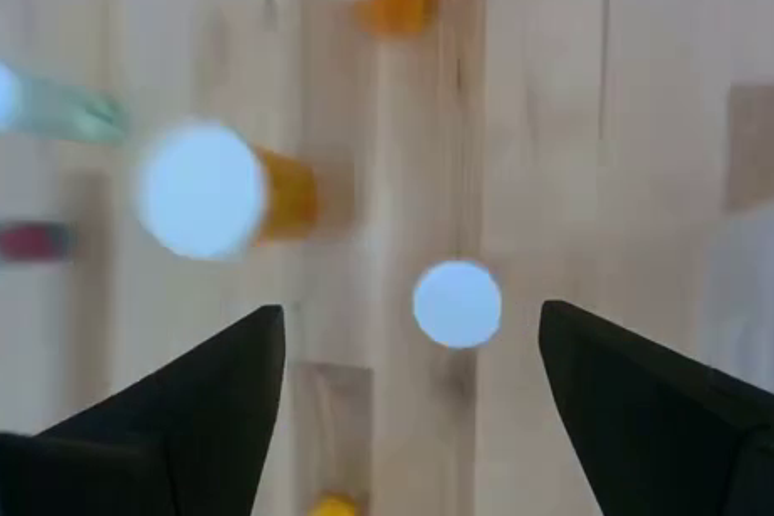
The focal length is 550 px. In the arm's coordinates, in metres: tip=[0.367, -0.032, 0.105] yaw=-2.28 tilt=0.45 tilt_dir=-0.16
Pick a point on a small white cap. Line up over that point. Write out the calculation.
Small white cap: pixel (457, 303)
Where the gripper would land: (438, 301)
Gap right in the image ≈ 0.006 m
Gap up in the image ≈ 0.000 m
Image right, in the arm's axes = (cos(yaw), sin(yaw)) = (cos(-2.28), sin(-2.28)) = (-0.651, -0.759)
Image up, in the arm's axes = (-sin(yaw), cos(yaw)) = (0.759, -0.651)
Move = gap right × image right + gap up × image up = 0.006 × (-0.651, -0.759) + 0.000 × (0.759, -0.651) = (-0.004, -0.005) m
Target = tip + move = (0.367, -0.032) + (-0.004, -0.005) = (0.363, -0.037) m
Distance to move = √((-0.004)² + (-0.005)²) = 0.006 m
Lined up before moving (within 0.02 m)? 0.006 < 0.02, so yes
